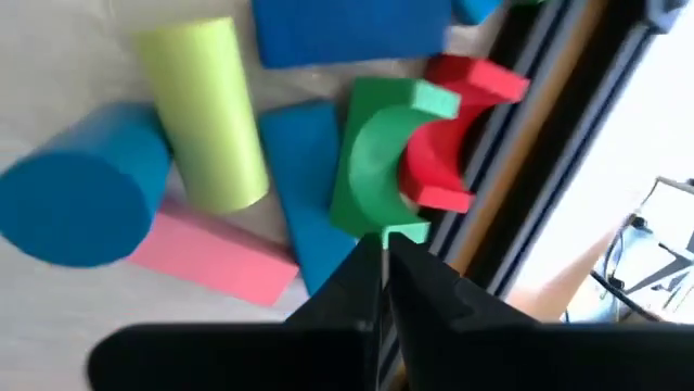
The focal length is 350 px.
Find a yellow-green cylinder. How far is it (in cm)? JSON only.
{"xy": [189, 53], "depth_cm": 9.8}
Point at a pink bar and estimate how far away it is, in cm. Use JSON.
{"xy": [193, 249], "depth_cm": 13.8}
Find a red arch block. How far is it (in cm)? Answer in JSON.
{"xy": [488, 85], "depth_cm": 13.6}
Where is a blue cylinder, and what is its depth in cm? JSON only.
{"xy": [82, 189], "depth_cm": 7.6}
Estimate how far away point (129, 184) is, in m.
0.08
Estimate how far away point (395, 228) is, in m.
0.14
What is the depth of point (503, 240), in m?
0.20
